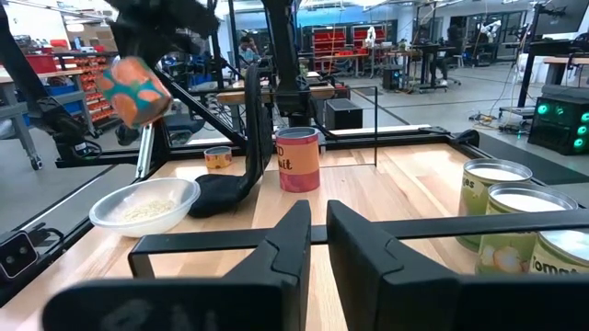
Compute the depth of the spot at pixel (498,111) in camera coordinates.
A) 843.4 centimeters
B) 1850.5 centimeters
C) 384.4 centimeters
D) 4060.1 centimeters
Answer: C
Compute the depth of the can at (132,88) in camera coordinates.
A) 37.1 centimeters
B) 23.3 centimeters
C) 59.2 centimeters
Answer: A
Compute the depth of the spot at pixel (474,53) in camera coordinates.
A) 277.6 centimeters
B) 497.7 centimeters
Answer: B
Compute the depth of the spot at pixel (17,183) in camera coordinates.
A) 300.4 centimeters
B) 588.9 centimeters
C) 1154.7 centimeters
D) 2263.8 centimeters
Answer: A
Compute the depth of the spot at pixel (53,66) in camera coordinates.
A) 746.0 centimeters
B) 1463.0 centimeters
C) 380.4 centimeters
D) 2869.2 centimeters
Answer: C
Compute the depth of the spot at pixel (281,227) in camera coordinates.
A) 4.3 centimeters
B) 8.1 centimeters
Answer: B
